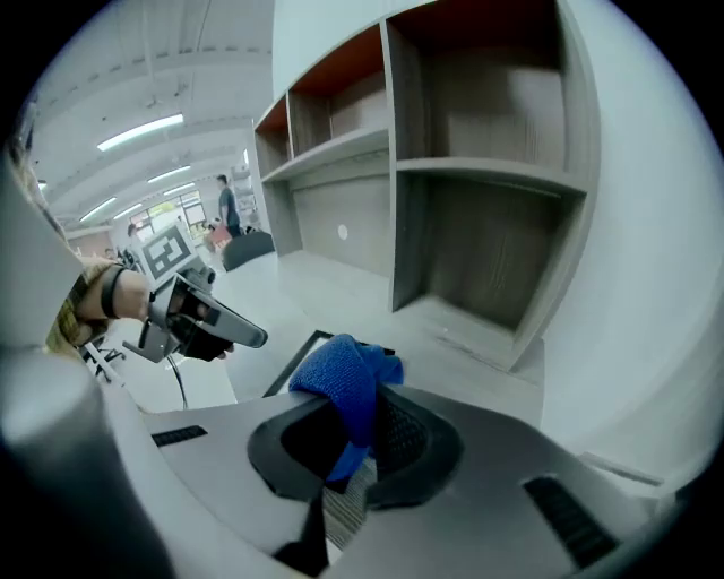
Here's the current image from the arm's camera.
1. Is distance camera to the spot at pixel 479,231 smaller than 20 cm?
no
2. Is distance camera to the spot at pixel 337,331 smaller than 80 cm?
yes
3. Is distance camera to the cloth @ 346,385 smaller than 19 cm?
yes
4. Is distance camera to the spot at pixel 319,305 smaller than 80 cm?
yes
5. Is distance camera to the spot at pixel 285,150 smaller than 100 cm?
yes
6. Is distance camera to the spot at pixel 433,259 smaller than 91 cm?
yes
